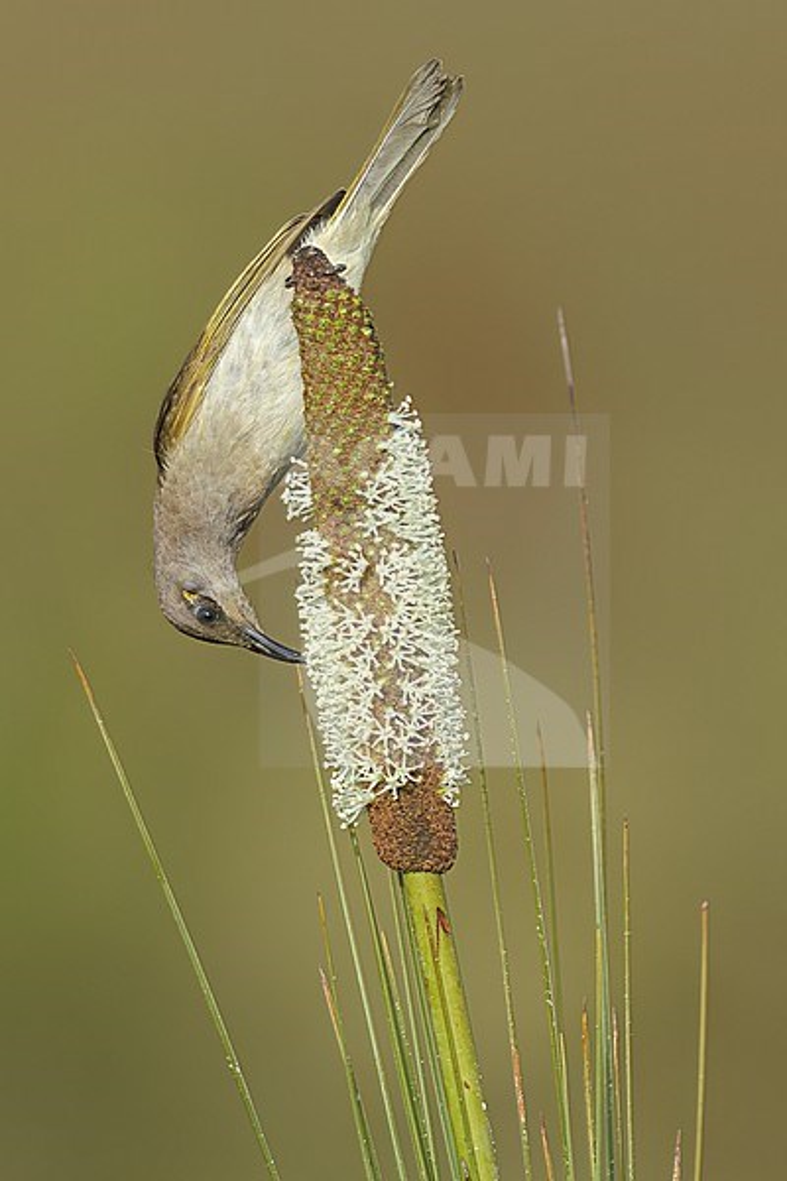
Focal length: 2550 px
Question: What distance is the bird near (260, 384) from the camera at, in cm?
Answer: Around 53.0 cm

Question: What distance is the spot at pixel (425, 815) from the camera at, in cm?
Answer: Around 38.6 cm

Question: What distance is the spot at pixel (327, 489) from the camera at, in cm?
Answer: Around 38.3 cm

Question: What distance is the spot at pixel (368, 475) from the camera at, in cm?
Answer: Around 38.1 cm

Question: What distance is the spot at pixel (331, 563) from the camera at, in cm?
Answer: Around 38.5 cm

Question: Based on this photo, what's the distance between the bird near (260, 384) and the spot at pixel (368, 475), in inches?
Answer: Around 6.1 in

